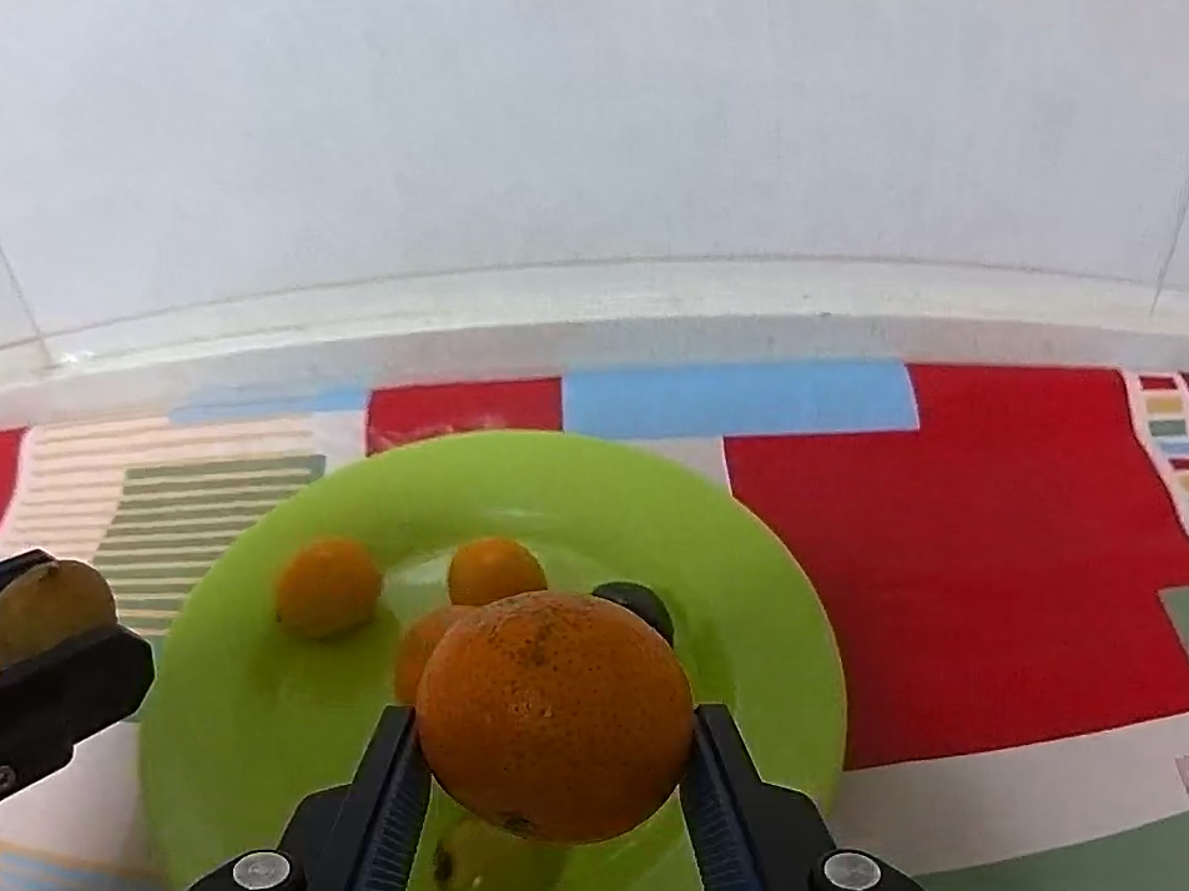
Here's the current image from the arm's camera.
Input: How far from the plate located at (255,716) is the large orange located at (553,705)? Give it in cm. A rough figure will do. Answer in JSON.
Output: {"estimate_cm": 17}
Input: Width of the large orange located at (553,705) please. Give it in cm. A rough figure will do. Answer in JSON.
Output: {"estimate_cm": 4}
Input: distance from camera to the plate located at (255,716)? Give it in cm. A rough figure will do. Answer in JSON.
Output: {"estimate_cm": 23}
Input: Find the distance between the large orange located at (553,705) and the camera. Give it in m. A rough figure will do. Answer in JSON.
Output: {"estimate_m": 0.10}
